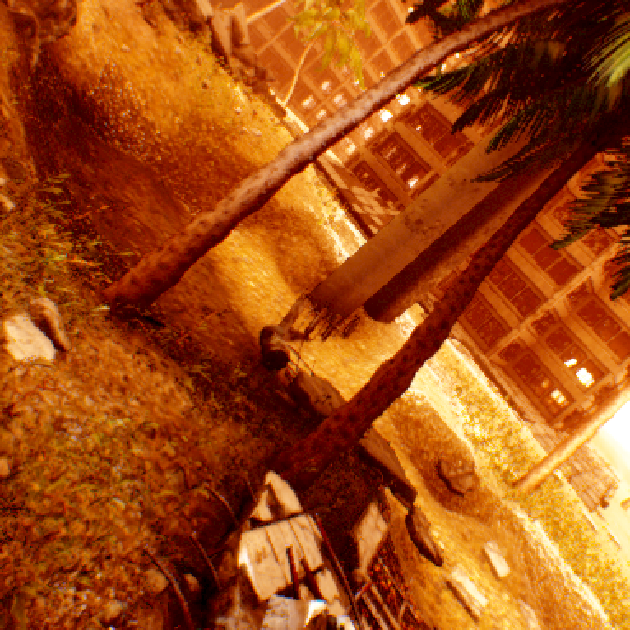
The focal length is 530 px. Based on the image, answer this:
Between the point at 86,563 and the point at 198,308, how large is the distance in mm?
7821

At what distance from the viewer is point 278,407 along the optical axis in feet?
33.6

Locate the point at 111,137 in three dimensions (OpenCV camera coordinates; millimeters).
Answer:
(-4948, -4483, 13352)

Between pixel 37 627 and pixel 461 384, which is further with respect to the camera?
pixel 461 384

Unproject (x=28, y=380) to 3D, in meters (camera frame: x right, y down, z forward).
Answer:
(-2.08, 0.44, 4.39)

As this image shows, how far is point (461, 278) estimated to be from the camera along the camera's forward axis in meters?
7.68

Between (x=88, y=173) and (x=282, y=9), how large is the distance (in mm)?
42687

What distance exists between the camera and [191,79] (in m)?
17.2

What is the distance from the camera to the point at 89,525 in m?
4.15

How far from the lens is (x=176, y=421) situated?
228 inches

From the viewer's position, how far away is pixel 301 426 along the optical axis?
9.46 meters

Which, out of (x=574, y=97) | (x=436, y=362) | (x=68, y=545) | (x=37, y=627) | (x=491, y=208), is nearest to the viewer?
(x=37, y=627)

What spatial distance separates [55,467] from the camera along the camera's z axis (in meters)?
4.16

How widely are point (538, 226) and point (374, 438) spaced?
2677cm

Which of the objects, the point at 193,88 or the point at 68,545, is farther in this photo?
the point at 193,88

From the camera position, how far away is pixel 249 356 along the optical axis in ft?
38.8

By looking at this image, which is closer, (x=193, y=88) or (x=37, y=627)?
(x=37, y=627)

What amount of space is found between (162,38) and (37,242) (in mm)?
12974

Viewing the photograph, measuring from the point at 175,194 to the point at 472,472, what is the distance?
1199 centimetres

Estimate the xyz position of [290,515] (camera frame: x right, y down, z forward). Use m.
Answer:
(-0.20, 2.03, 5.94)

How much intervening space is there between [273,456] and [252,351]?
17.4 ft

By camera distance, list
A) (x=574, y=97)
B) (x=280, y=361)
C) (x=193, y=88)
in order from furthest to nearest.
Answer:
(x=193, y=88) → (x=280, y=361) → (x=574, y=97)

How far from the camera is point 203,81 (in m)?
17.6
